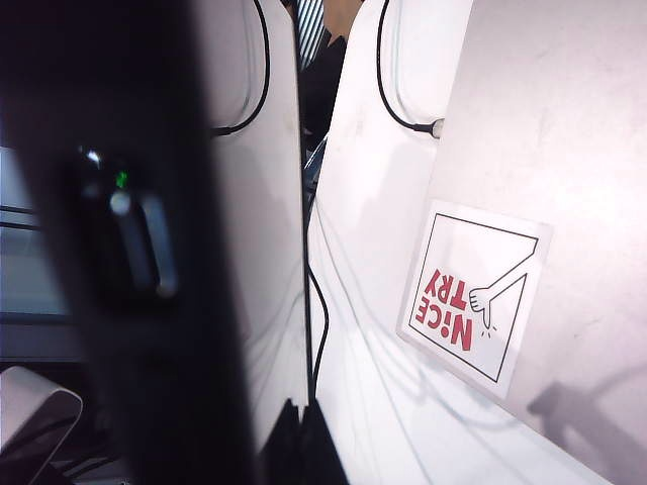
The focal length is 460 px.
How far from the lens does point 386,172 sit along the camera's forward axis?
38.1 centimetres

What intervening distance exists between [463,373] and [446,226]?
8.7 centimetres

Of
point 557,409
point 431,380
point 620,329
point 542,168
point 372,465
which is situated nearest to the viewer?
point 620,329

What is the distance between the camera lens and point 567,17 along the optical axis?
0.736 ft

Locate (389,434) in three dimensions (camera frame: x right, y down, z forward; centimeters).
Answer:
(4.3, 13.9, 33.1)

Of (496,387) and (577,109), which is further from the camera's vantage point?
(496,387)

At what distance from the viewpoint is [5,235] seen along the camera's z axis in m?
2.39

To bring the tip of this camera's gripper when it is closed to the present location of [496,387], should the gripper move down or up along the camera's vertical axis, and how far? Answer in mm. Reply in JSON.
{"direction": "down", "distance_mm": 38}

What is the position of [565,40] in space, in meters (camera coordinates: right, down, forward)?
(0.115, -0.097, 0.224)

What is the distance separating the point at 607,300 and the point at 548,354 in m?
0.04

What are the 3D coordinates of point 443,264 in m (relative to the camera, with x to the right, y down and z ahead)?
(0.070, 0.014, 0.281)

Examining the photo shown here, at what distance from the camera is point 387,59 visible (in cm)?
40.1

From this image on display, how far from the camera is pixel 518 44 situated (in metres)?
0.25

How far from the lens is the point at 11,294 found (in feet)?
7.56

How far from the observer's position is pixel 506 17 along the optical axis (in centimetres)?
25.9

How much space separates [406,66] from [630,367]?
27.7cm

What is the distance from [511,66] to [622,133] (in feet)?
0.26

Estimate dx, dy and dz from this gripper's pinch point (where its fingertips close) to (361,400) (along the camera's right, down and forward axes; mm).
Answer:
(35, 91, 273)

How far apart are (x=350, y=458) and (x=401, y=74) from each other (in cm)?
31.6

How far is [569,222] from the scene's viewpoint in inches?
8.31

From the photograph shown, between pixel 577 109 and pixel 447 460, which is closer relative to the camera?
pixel 577 109

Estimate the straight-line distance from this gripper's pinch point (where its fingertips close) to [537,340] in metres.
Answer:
0.16

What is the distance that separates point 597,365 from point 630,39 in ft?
0.46

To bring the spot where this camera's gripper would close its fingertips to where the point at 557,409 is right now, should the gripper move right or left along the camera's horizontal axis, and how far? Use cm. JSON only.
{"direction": "right", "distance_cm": 11.1}

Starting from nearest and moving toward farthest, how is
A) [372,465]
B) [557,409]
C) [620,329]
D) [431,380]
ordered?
[620,329] < [557,409] < [431,380] < [372,465]

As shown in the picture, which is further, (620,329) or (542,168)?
(542,168)

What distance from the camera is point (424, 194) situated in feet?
1.10
